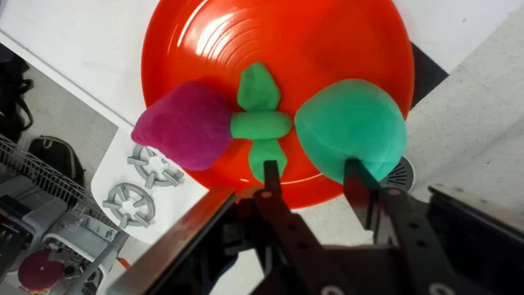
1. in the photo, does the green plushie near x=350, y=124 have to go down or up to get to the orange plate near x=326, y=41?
up
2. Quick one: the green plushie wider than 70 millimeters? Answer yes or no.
no
